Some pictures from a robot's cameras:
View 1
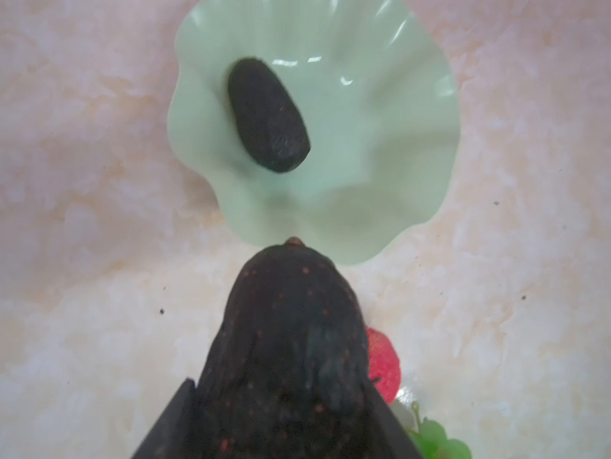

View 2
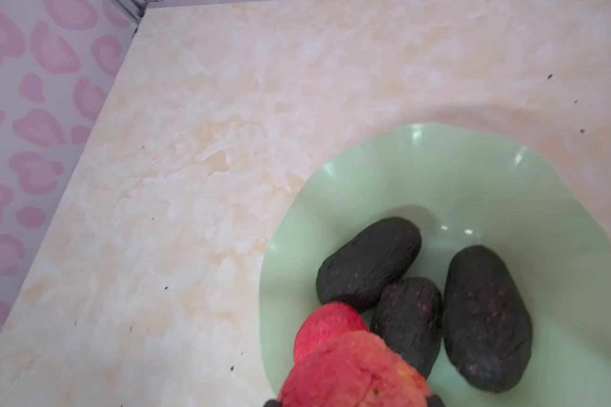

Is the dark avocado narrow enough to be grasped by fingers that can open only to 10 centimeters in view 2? Yes.
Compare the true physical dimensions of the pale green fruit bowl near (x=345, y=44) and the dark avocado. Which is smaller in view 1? dark avocado
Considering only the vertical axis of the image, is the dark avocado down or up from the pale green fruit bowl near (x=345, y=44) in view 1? down
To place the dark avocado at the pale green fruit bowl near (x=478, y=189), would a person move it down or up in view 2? up
